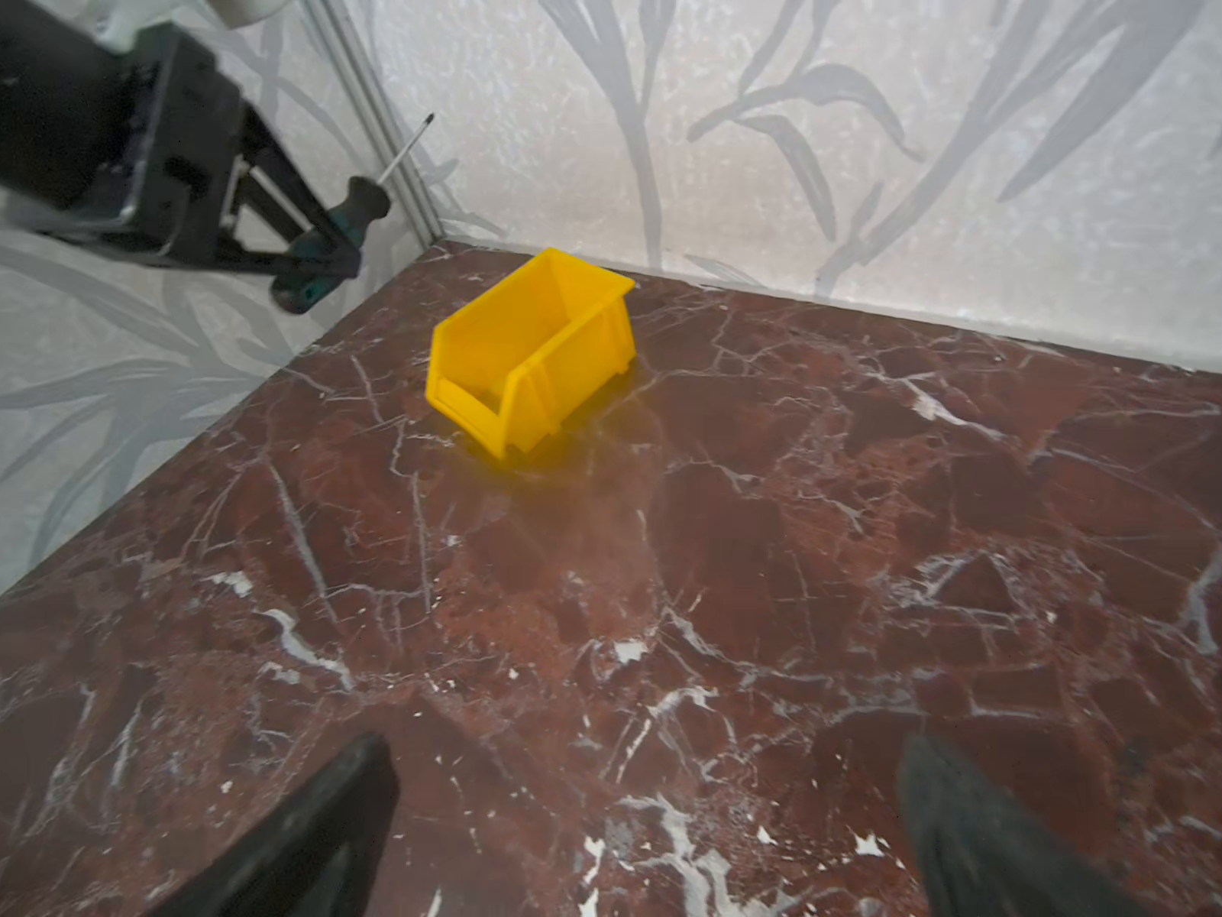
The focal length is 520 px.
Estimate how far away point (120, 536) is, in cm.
48.4
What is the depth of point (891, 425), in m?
0.41
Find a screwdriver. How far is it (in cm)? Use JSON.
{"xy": [299, 291], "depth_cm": 24.9}
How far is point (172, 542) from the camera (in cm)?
46.8
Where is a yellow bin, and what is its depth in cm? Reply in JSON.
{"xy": [524, 380], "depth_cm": 40.4}
